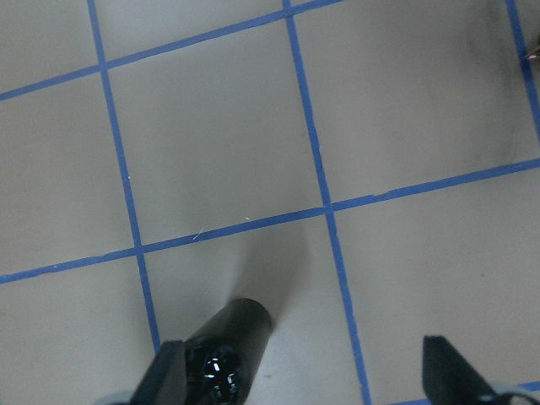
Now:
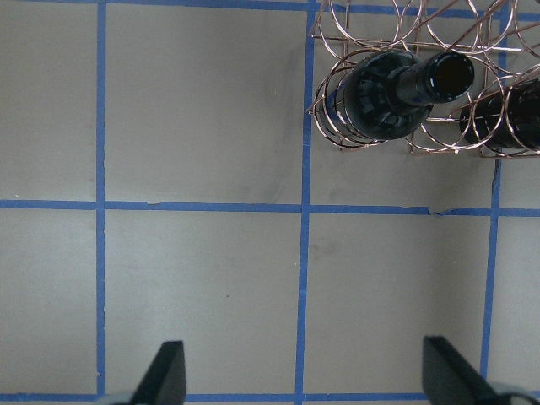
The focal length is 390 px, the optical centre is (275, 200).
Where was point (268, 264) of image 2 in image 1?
[521, 231]
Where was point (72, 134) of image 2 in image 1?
[286, 146]
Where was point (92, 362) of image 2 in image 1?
[353, 372]
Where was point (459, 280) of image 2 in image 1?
out of view
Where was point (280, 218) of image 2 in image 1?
[522, 178]
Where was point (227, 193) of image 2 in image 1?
[456, 165]
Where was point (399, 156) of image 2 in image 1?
out of view
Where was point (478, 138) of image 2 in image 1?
out of view
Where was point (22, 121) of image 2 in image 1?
[238, 146]
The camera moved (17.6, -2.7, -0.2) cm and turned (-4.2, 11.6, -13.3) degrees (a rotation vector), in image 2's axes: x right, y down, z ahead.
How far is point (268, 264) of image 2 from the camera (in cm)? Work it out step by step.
Same point in image 1: (521, 231)
Lens distortion: small
Corrected for the turn = (521, 231) rotated by (4.2, -11.6, 13.3) degrees = (412, 242)
Shift in x = 412 − 268 = 144 px
Pixels from centre = 412 − 275 = 137 px
Depth = (focal length × move right − pixels from centre × move ahead) / shift = (390 × 17.6 − 137 × (-0.2)) / 144 = (6864 − (-27.4)) / 144 = 6891.4 / 144 = 47.9 cm
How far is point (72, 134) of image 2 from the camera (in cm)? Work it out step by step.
Same point in image 1: (286, 146)
Lens distortion: small
Corrected for the turn = (286, 146) rotated by (4.2, -11.6, 13.3) degrees = (223, 111)
Shift in x = 223 − 72 = 151 px
Pixels from centre = 223 − 275 = -52 px
Depth = (focal length × move right − pixels from centre × move ahead) / shift = (390 × 17.6 − (-52) × (-0.2)) / 151 = (6864 − 10.4) / 151 = 6853.6 / 151 = 45.4 cm
